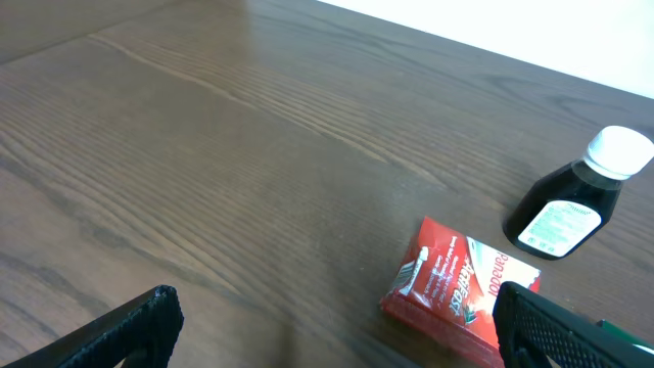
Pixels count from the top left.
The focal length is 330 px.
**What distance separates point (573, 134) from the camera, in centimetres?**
39.5 centimetres

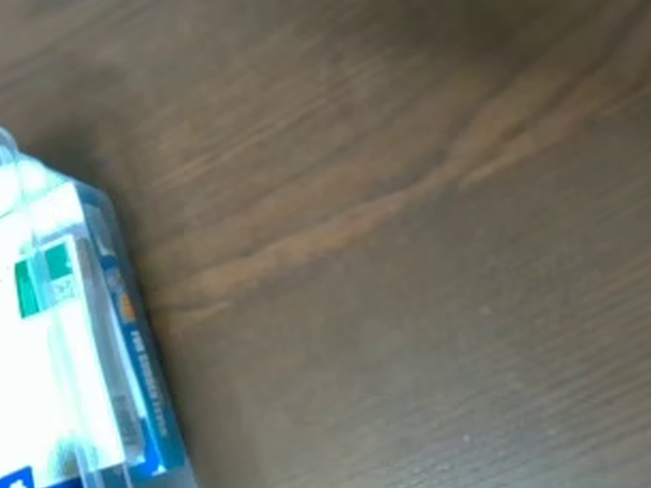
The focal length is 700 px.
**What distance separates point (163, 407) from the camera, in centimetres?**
37.1 centimetres

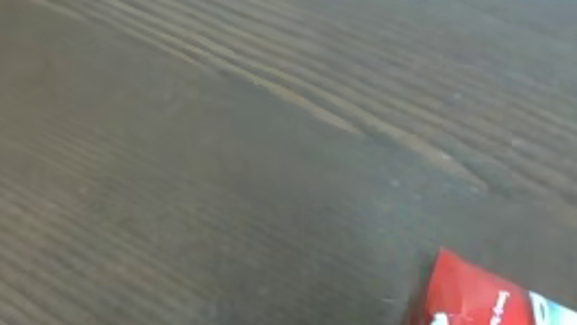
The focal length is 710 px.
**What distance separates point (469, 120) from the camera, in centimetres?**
35.4 centimetres

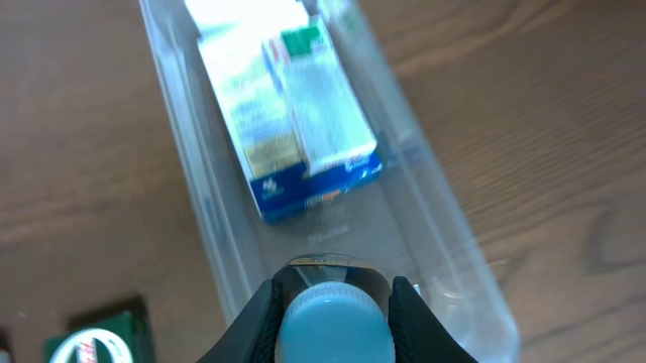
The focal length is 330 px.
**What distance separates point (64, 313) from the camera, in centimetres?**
25.6 centimetres

